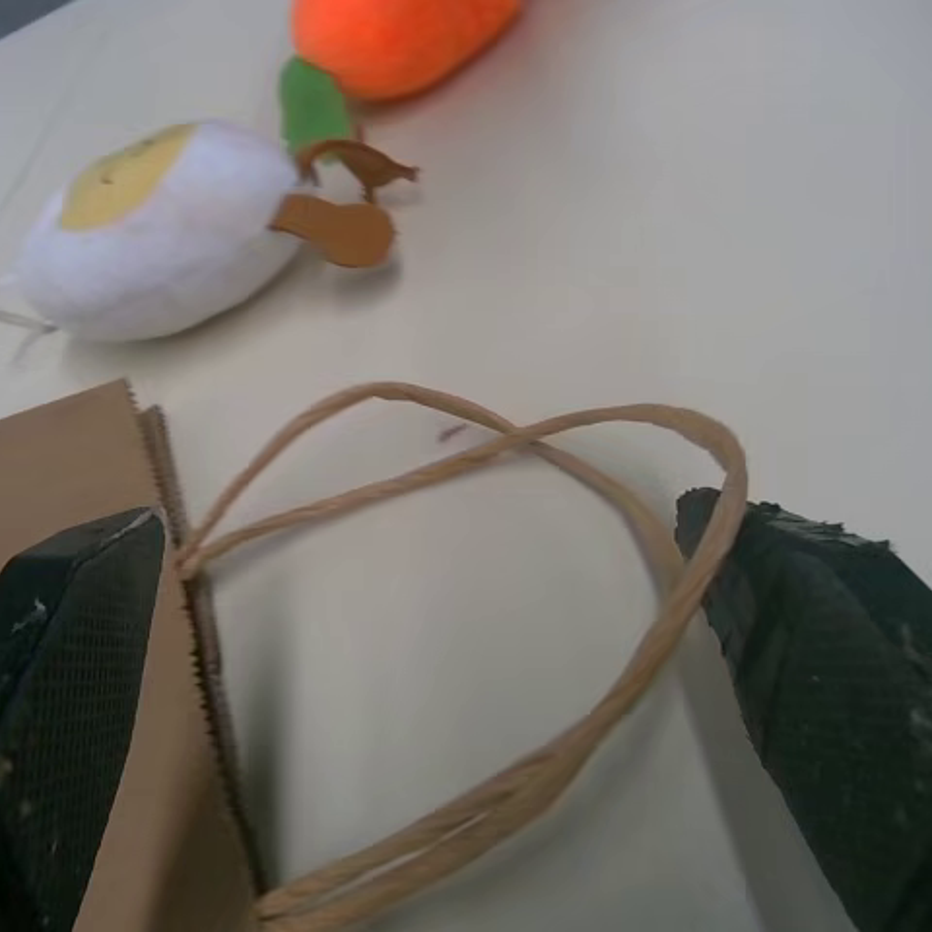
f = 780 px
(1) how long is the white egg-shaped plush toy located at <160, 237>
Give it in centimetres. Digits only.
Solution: 8.0
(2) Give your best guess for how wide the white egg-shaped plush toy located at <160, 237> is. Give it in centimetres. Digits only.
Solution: 4.9
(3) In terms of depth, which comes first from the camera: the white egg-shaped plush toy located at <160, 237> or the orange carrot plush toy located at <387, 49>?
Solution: white egg-shaped plush toy
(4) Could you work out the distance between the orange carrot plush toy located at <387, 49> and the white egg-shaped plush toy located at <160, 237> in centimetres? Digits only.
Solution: 10.2
